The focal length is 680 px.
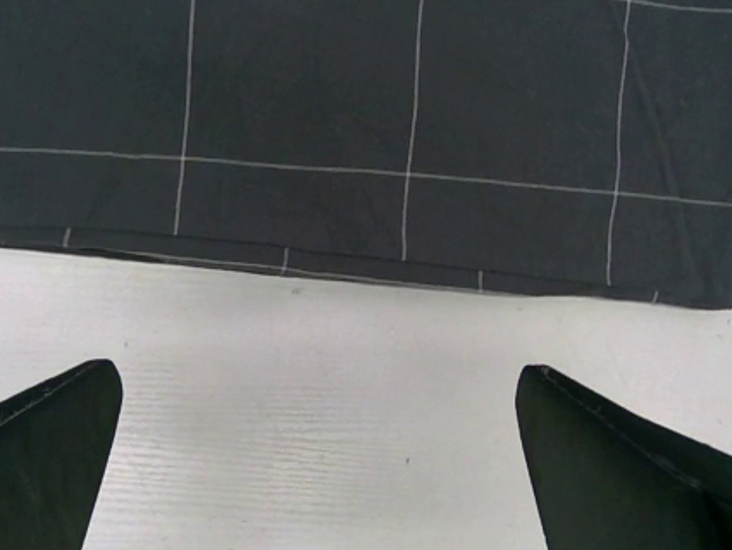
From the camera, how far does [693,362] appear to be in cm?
33.1

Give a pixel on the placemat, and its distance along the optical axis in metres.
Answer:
[316, 83], 0.284 metres

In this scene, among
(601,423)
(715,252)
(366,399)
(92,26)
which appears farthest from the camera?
(715,252)

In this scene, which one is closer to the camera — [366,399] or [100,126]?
[100,126]

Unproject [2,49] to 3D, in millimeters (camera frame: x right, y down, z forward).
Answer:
(-142, -88, 259)

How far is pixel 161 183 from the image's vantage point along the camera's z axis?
27.2 centimetres

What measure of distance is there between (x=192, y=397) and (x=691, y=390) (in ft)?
0.782

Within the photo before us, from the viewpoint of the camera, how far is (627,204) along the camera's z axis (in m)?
0.314

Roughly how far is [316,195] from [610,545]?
208 millimetres

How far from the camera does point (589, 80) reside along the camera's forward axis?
0.310 metres

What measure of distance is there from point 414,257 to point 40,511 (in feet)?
0.675

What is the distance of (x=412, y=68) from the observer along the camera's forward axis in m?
0.292

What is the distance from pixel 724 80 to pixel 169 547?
33.1 centimetres

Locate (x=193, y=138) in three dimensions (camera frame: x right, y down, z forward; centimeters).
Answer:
(-7.0, -5.5, 27.5)

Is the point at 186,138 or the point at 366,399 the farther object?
the point at 366,399

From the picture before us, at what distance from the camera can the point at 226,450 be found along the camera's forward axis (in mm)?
289

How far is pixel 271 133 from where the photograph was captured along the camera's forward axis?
0.281 meters

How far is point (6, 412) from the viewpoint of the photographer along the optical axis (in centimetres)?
10.6
